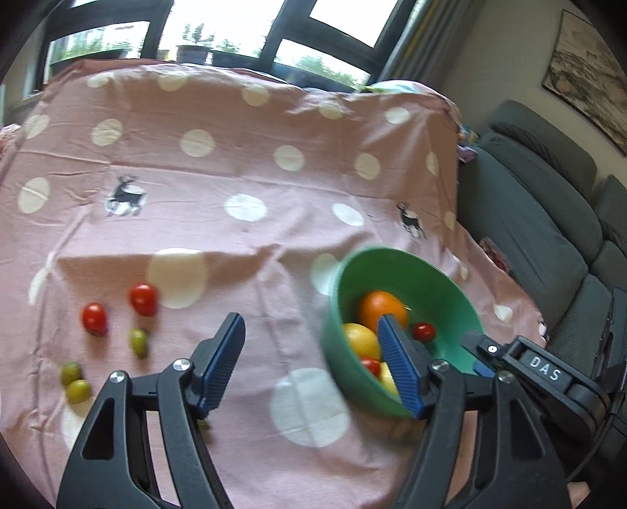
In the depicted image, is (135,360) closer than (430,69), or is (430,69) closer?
(135,360)

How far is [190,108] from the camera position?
1.221ft

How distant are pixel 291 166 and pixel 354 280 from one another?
322mm

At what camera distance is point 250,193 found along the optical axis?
391 mm

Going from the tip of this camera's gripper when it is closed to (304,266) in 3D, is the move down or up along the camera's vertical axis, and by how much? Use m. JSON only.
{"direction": "up", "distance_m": 0.023}

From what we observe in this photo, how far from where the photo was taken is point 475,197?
62.5 cm

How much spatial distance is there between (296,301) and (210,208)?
203 mm

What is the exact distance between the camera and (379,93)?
56.5 cm

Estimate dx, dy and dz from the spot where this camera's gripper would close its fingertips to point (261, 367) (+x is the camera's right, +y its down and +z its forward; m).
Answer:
(-0.044, 0.060, 0.057)

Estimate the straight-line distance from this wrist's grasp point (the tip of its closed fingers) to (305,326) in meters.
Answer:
0.089

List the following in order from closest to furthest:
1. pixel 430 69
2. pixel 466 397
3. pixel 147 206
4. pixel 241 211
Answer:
pixel 466 397
pixel 147 206
pixel 241 211
pixel 430 69

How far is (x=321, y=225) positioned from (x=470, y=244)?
46.1 cm

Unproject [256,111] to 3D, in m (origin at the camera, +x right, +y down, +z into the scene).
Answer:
(-0.125, -0.317, 0.449)

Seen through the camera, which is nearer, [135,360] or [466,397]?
[466,397]

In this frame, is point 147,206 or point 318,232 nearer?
point 147,206

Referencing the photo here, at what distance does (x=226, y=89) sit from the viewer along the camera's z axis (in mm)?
406

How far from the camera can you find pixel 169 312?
0.202 metres

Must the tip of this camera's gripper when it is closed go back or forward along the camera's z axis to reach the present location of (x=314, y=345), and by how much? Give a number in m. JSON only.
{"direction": "forward", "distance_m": 0.072}

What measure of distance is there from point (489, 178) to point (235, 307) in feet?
2.796

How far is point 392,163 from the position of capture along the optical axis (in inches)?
21.77

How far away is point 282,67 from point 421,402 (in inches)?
52.17

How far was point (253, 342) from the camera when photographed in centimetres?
20.4

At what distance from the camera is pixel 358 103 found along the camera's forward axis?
21.79 inches

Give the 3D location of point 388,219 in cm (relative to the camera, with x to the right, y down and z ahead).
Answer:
(16.7, -8.4, 52.1)

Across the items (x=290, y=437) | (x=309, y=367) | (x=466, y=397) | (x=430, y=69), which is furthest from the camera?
(x=430, y=69)

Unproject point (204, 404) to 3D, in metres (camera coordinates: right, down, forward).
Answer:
(-0.036, 0.048, 0.062)

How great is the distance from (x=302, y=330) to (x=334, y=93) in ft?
1.974
